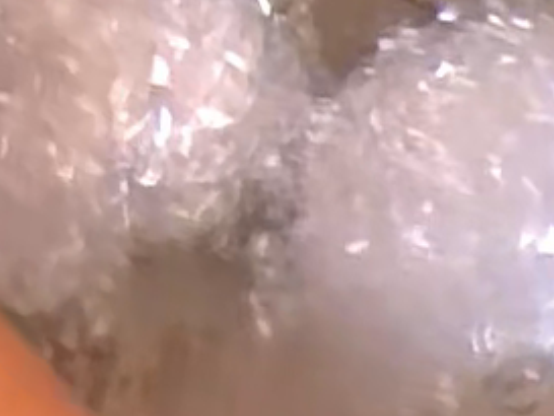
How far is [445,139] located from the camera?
785mm

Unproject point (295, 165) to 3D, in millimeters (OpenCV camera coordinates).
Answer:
(11, -26, 825)

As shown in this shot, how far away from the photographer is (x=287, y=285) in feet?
2.793

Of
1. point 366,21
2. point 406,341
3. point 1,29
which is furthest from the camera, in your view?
point 366,21

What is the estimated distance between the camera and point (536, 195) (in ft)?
2.566

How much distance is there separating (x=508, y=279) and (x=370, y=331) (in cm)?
9.8

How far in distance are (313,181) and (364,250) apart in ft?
0.218

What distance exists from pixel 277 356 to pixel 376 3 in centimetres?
27.8

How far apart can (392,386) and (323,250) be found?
10.4 cm

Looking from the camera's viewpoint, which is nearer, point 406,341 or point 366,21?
point 406,341

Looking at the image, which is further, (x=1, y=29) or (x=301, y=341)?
(x=301, y=341)

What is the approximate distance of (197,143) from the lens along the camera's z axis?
856mm

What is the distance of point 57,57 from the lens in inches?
31.13

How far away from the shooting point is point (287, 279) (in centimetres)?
85.0

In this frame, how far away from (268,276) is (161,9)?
179 millimetres

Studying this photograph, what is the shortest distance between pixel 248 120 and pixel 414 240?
15.6 centimetres

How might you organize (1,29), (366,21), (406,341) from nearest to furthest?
(1,29) < (406,341) < (366,21)

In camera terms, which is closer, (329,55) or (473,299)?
(473,299)

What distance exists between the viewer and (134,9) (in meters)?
0.805

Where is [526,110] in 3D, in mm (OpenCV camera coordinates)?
(144, -56, 793)

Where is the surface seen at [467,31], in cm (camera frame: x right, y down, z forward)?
(11.6, -10.7, 83.6)

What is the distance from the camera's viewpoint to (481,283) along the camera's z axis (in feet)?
2.602

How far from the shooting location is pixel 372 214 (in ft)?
2.566
